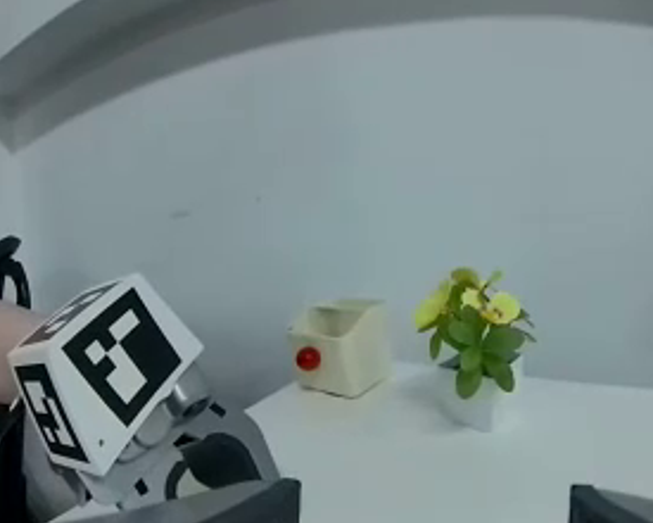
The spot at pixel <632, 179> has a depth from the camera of fifty centimetres.
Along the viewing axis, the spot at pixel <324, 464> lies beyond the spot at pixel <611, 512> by twenty-seven centimetres.
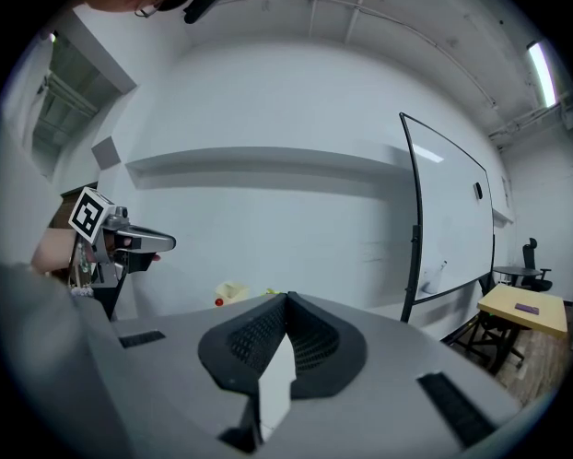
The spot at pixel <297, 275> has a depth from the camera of seventy-one centimetres.
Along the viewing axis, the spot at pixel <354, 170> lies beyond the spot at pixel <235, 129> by fifteen centimetres.
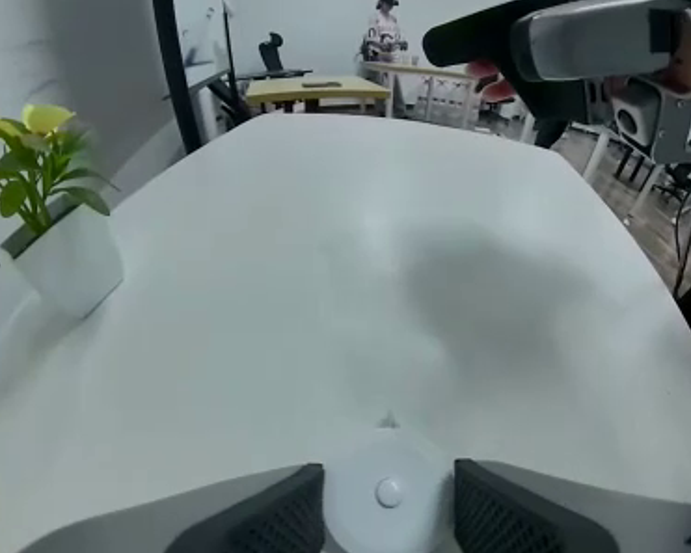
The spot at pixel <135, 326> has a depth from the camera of sixteen centimetres.
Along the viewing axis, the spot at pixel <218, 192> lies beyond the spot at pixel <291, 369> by fifteen centimetres.
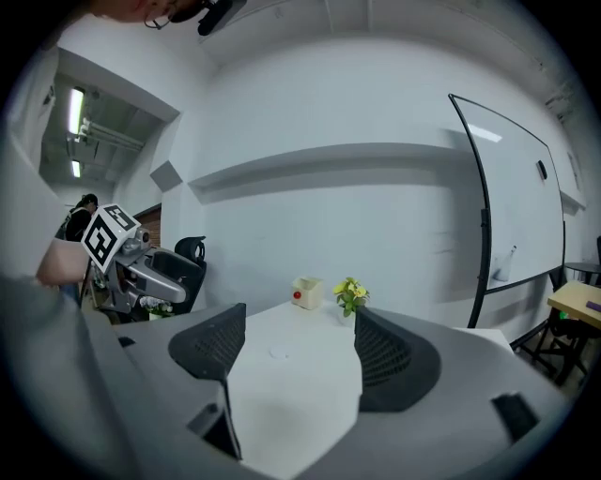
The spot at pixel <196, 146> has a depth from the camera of eighty-four centimetres.
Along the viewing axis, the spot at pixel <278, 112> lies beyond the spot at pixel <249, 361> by forty centimetres.
